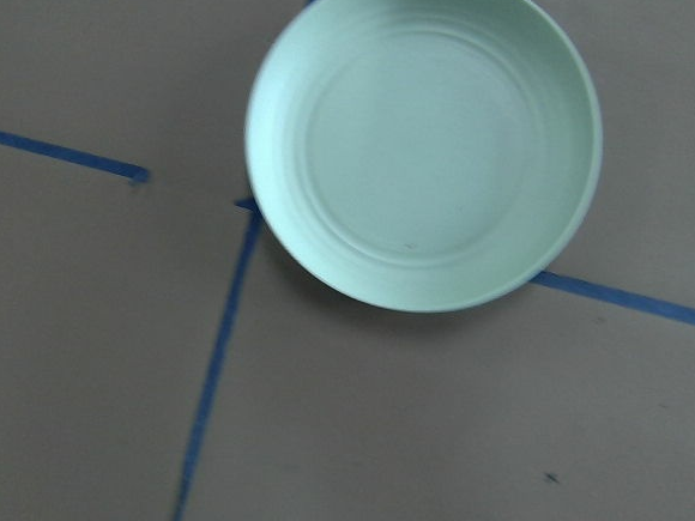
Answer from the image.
Input: depth from camera for the spot at pixel (133, 510)
Use a full sentence.
Output: Looking through the camera, the spot at pixel (133, 510) is about 40.2 cm away.
Input: Where along the depth axis is the spot at pixel (65, 375), counting from the camera? Use a full sentence.
Output: Looking through the camera, the spot at pixel (65, 375) is about 41.7 cm away.
Input: what is distance of the spot at pixel (41, 365) to the camera
Use a full sentence.
Output: The camera is separated from the spot at pixel (41, 365) by 42.0 cm.
Input: From where this photo was taken, how far away is the spot at pixel (182, 128)? Use a full sentence.
Output: The spot at pixel (182, 128) lies at roughly 41.9 cm from the camera.
Input: How much distance separates the camera from the spot at pixel (461, 199)? Use a full sentence.
Output: Looking through the camera, the spot at pixel (461, 199) is about 37.7 cm away.
Input: Find out if the spot at pixel (425, 105) is farther than 20 cm from the camera
Output: yes
Input: Give me the range from the camera to the spot at pixel (496, 392). Use a full sentence.
Output: The distance between the lens and the spot at pixel (496, 392) is 37.4 cm.
